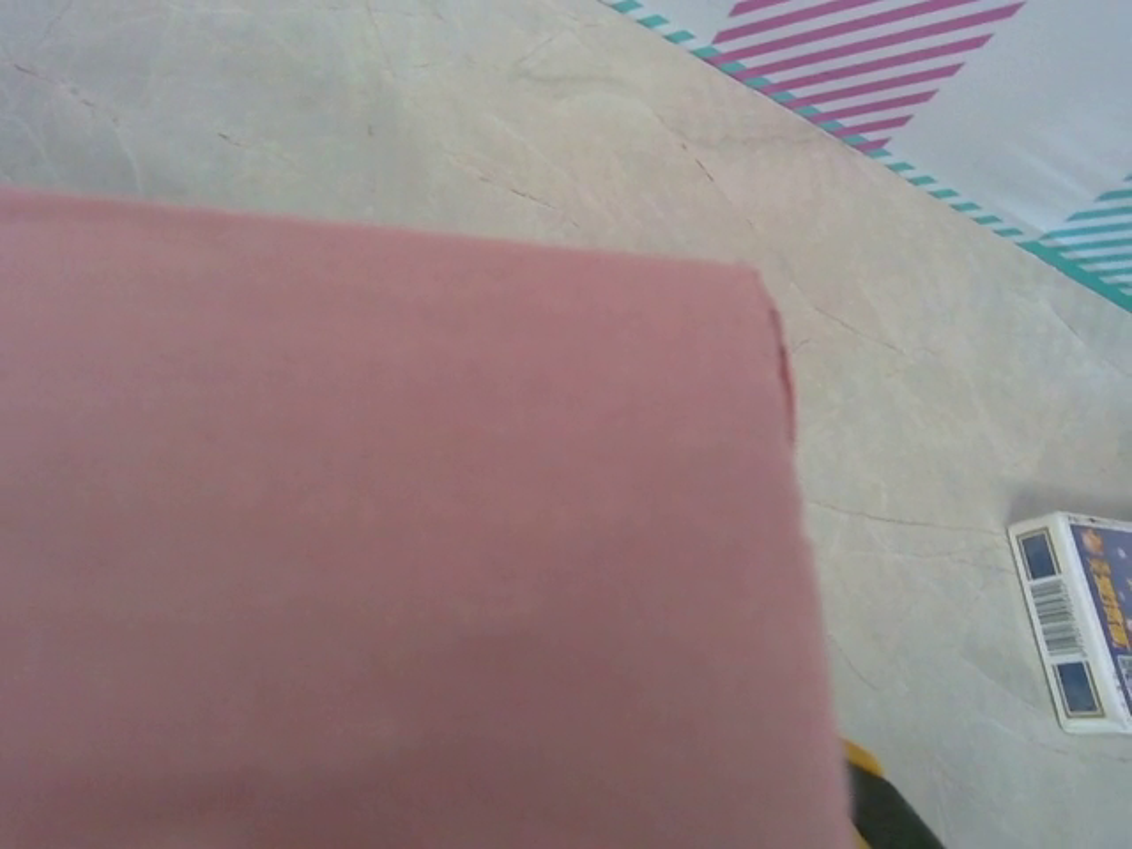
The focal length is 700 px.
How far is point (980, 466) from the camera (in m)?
0.23
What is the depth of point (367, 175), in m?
0.18
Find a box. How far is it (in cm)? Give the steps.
Pixel: (1070, 558)
Opposite edges: (1070, 515), (1070, 731)
Size in the image = 731 - 515 = 216 px
Physical size ~ 6.0 cm
Depth = focal length * physical size / size in the image = 700 * 6.0 / 216 = 19.4 cm
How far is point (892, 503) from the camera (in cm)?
20.5
